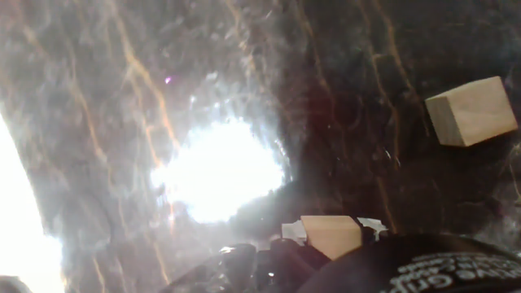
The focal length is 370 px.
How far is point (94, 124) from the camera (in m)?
0.230
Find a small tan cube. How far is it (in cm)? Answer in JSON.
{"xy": [469, 110], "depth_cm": 19.7}
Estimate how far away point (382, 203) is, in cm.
23.2
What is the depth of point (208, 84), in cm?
22.8
